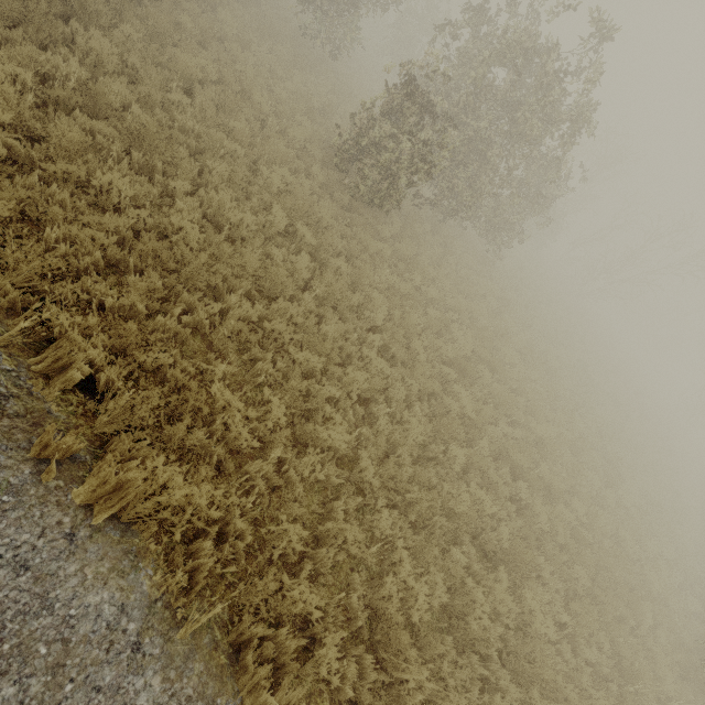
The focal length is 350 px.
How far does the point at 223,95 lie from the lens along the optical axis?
9086 mm

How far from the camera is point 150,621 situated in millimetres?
2908

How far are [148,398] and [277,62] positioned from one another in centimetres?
1518

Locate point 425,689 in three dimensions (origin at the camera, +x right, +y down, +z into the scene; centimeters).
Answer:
(90, 412, 432)

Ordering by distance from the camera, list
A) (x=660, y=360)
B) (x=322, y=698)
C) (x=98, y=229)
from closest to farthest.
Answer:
1. (x=322, y=698)
2. (x=98, y=229)
3. (x=660, y=360)

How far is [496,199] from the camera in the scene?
1620 cm

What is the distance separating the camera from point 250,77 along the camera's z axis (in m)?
9.77

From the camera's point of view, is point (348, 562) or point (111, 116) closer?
point (348, 562)

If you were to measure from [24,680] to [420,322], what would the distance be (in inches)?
339

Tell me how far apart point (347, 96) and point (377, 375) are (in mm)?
17393

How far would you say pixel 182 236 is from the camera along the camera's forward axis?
5445 millimetres

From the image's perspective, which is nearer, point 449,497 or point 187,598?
point 187,598

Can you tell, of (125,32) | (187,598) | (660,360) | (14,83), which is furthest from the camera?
(660,360)

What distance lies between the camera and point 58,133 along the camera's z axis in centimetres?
486

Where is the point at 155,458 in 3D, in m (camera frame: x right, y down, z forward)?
(-1.89, 1.02, 3.40)

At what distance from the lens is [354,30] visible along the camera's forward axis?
54.1ft

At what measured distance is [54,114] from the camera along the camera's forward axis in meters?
5.65

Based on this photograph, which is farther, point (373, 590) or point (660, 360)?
point (660, 360)

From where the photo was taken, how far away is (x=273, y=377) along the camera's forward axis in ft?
17.8

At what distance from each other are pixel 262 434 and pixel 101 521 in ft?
6.41

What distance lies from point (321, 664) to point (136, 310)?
183 inches

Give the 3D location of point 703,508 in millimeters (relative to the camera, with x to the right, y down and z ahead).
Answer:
(20762, 9224, 20859)

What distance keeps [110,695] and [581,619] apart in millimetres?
8056
